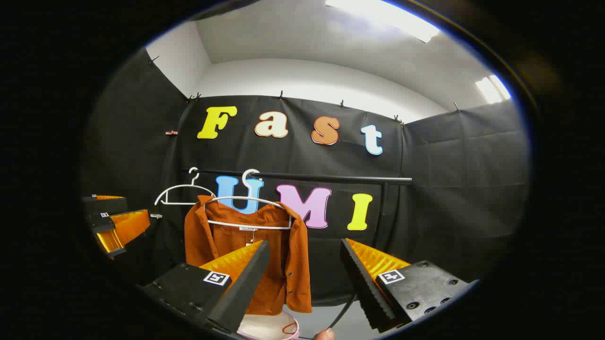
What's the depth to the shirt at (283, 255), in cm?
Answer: 42.6 centimeters
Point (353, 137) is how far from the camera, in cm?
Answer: 107.4 centimeters
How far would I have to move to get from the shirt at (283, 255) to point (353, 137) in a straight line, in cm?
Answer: 99.7 centimeters
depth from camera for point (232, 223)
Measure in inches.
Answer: 15.3 inches
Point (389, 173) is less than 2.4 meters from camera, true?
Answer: Yes
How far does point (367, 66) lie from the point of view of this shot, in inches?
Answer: 65.2 inches
